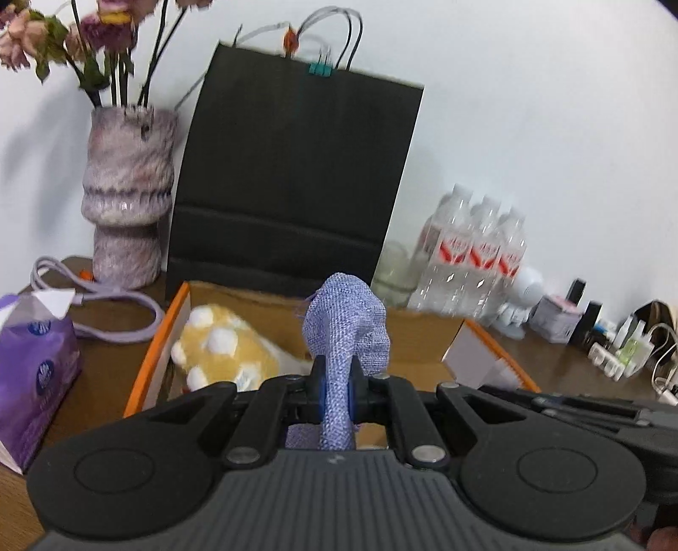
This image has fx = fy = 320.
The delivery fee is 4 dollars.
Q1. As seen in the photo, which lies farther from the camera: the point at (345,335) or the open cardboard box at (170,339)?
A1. The open cardboard box

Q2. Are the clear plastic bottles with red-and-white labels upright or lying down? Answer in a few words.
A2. They are upright.

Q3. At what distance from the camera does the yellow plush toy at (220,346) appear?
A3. Approximately 6.6 in

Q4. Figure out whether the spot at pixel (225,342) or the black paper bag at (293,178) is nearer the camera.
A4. The spot at pixel (225,342)

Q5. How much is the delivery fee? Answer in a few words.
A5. 4 dollars

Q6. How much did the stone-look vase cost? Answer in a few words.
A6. Can't tell from the photo.

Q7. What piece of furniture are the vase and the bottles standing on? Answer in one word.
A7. Table

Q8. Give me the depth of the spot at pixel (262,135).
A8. Approximately 12.4 in

